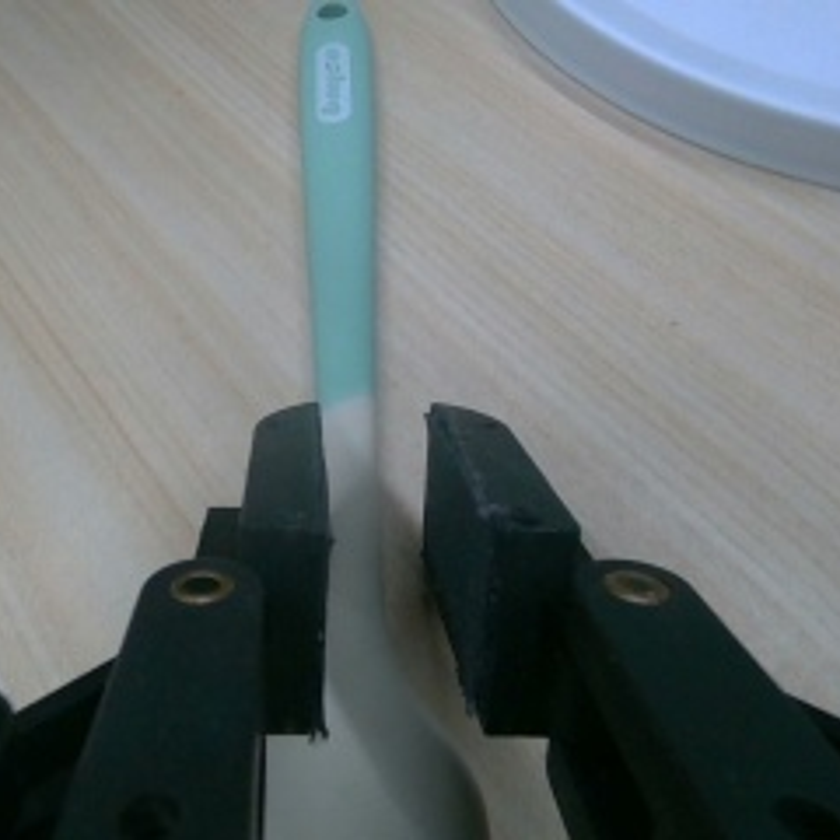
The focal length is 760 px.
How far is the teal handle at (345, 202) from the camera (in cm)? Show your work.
Actual size ~ 1.3 cm
Edges: (306, 203), (373, 202)
Size in the image = sqrt((373 - 306)**2 + (203 - 202)**2) = 67 px
Distance from the camera = focal length * actual size / size in the image = 760 * 1.3 / 67 = 14.7 cm
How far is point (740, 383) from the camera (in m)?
0.122
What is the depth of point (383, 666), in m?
0.090
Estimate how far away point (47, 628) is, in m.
0.116
